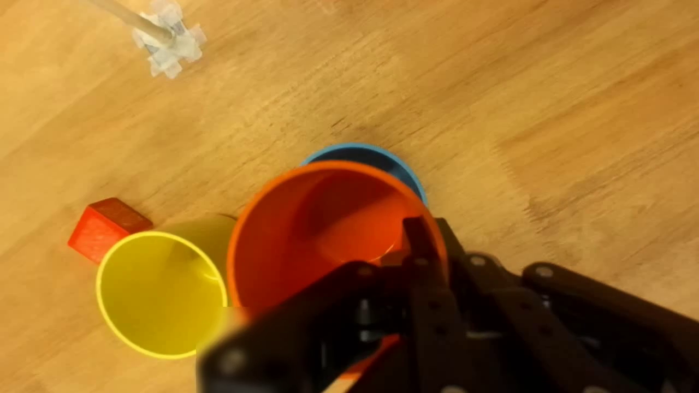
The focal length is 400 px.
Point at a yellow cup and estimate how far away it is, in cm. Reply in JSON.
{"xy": [161, 284], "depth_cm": 27.7}
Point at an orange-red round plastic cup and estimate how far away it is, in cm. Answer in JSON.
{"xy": [321, 220], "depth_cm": 21.1}
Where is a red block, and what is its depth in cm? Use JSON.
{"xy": [110, 220], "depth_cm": 28.3}
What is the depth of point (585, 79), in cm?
25.8
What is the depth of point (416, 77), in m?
0.269
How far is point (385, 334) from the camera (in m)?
0.126
